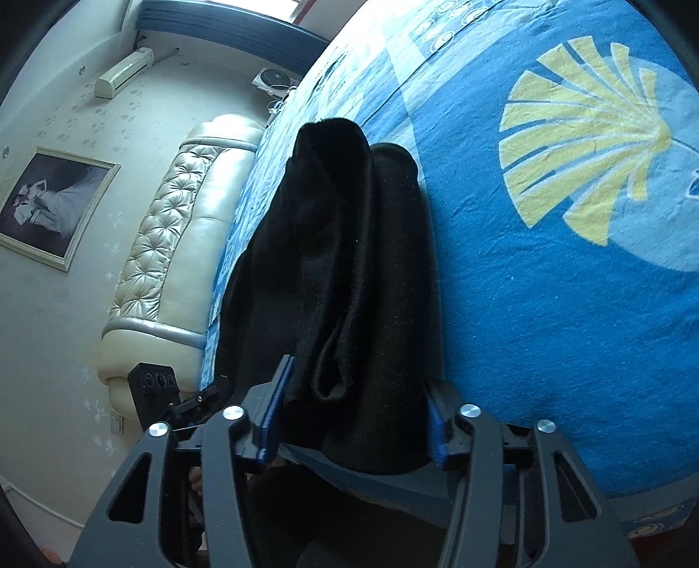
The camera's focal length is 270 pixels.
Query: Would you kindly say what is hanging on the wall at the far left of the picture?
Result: It is a framed photo of someone in a white dress.
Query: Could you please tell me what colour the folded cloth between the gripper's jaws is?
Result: It is black.
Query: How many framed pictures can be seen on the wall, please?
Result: Just one.
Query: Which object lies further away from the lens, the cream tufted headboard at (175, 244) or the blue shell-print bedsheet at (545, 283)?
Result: the cream tufted headboard
